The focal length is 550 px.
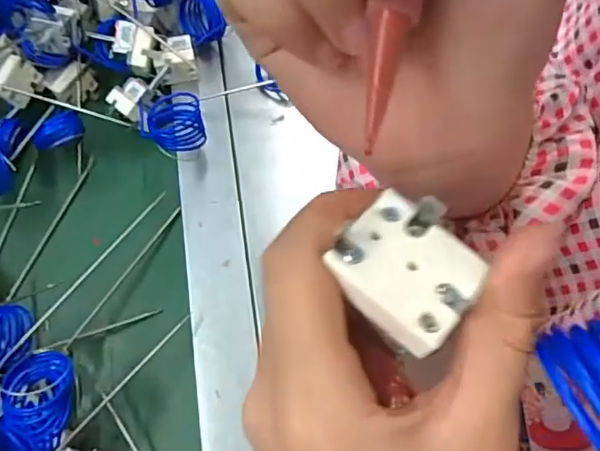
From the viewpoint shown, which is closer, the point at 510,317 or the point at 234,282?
the point at 510,317

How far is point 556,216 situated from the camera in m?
0.204

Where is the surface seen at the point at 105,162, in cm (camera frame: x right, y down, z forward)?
(-17.0, -5.4, 48.7)

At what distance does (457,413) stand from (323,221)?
0.059 metres

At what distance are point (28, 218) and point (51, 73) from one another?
0.127 metres

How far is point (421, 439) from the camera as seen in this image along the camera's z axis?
5.23 inches

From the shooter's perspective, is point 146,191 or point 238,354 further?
point 146,191

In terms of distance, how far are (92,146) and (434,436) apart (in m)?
0.427

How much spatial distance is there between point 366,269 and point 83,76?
43.8 centimetres

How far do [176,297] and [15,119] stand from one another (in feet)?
0.677

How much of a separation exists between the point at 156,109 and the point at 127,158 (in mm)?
63

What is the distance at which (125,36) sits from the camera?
18.44 inches

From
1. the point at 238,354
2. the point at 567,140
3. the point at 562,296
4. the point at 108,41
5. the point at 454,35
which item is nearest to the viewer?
the point at 454,35

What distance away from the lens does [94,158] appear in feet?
1.588

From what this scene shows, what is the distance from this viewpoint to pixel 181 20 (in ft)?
1.698

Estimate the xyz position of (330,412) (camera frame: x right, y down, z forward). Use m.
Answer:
(0.007, 0.044, 0.127)

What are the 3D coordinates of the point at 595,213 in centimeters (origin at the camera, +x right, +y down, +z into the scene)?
(11.4, -0.4, 21.0)

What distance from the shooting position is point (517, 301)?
13.0 centimetres

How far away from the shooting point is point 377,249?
0.461 feet

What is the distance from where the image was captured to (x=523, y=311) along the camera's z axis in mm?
130

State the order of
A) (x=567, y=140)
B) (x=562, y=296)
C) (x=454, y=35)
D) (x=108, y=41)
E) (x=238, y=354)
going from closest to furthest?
(x=454, y=35)
(x=567, y=140)
(x=562, y=296)
(x=238, y=354)
(x=108, y=41)

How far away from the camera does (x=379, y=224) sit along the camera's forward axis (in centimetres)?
14.3

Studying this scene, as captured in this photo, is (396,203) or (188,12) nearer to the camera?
(396,203)
